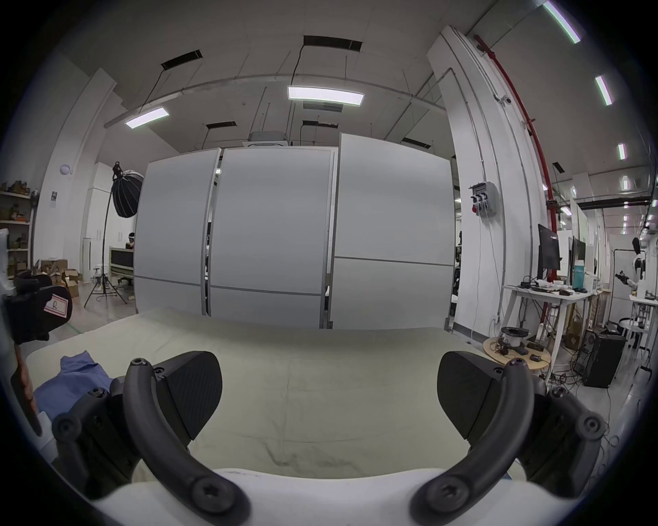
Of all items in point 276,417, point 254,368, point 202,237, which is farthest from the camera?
point 202,237

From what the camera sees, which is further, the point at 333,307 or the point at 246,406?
the point at 333,307

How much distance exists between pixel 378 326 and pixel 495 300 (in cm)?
139.1

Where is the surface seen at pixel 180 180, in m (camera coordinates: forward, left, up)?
(1.353, 1.374, 0.771)

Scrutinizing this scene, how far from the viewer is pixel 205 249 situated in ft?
4.653

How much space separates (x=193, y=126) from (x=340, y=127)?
5.541 metres

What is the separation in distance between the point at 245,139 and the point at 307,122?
275.1 cm

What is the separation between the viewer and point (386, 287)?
1.564 metres

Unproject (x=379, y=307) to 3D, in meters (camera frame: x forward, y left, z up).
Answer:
(1.562, -0.418, -0.361)

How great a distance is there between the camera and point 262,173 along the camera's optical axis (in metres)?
1.449

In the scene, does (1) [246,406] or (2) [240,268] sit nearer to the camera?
(1) [246,406]

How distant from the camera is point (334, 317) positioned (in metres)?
1.525

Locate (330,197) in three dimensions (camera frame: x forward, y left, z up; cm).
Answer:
(151.0, -1.2, 52.9)

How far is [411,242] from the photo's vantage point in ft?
5.183

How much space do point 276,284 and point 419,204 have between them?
141.0 centimetres

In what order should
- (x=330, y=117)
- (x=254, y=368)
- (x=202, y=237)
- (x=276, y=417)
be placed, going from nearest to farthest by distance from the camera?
1. (x=276, y=417)
2. (x=254, y=368)
3. (x=202, y=237)
4. (x=330, y=117)

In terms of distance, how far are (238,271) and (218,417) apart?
1.239m

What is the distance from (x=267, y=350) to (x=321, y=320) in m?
0.783

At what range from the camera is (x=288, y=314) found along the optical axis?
4.940 ft

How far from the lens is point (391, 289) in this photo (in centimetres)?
157.1

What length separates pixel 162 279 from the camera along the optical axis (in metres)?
1.371

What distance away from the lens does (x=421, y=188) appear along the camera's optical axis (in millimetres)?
1579
